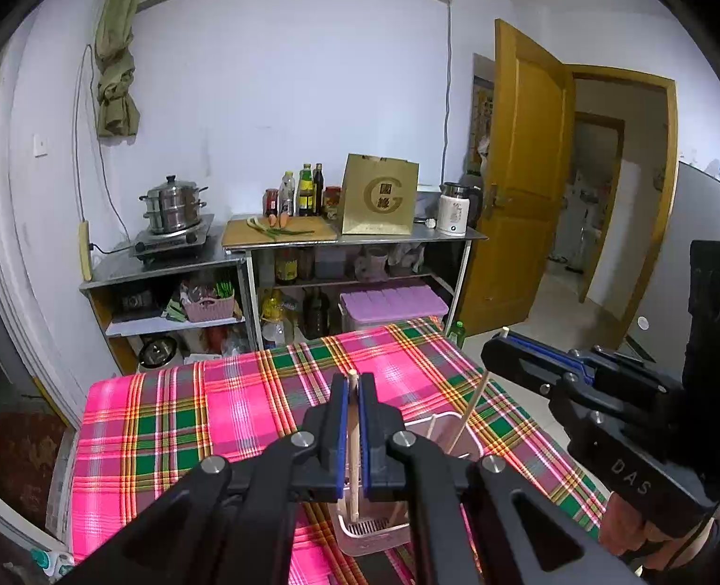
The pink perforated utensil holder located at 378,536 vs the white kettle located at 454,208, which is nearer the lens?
The pink perforated utensil holder.
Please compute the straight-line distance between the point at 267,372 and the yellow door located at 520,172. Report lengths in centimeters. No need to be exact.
158cm.
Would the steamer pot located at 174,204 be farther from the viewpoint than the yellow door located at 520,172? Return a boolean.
False
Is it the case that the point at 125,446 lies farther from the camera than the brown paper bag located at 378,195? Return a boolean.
False
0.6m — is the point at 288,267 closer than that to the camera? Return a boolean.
False
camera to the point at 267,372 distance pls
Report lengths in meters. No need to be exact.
0.50m.
